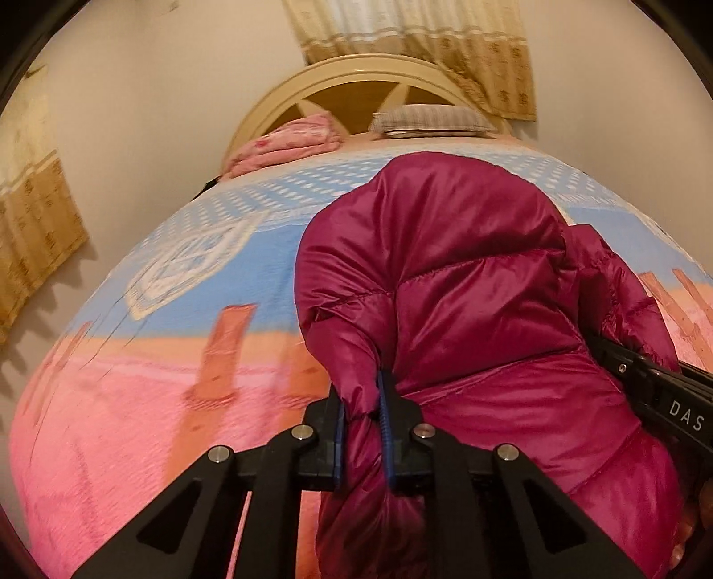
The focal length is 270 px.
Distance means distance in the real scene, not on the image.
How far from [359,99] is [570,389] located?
1.64 metres

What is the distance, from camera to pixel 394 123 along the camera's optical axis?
3.506 ft

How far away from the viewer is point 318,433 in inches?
2.98

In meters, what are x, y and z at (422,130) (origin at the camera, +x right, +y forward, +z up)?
(0.291, 1.057, 0.814)

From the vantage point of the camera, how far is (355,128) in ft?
4.39

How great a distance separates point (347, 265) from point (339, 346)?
3.9cm

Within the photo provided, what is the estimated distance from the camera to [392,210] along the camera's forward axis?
0.405 ft

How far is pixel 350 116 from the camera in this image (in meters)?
1.29

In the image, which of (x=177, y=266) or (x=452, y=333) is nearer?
(x=452, y=333)

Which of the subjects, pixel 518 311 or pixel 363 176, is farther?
pixel 363 176

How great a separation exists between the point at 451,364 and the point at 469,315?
0.02 m

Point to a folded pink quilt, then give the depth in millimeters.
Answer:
(285, 143), 1044 millimeters

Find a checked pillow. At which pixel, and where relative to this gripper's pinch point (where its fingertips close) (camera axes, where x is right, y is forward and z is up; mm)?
(432, 120), offset (342, 900, 899)

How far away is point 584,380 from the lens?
0.320 feet

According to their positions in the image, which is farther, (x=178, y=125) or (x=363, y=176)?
(x=178, y=125)

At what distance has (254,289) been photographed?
321 mm

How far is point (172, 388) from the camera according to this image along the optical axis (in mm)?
221

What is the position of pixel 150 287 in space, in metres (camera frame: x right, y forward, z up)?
(-0.390, 0.406, 0.037)

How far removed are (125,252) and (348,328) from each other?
5.926ft

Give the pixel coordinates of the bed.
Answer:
(134, 423)
